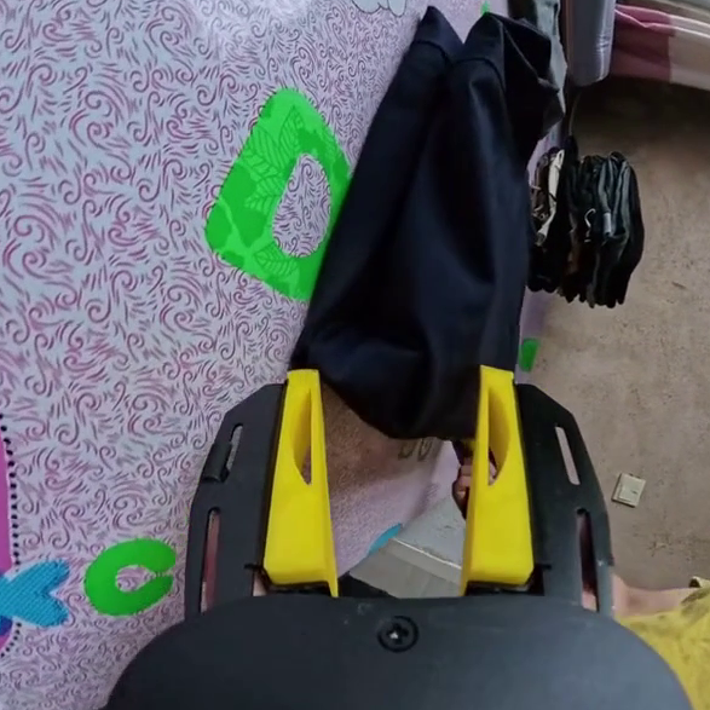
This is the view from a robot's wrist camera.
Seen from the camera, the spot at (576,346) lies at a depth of 104.3 cm.
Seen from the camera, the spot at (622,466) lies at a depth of 88.6 cm.
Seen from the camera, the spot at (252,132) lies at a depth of 11.8 cm.
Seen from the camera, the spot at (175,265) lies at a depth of 11.0 cm.
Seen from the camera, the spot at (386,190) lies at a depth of 17.0 cm.
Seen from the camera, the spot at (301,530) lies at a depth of 7.1 cm.
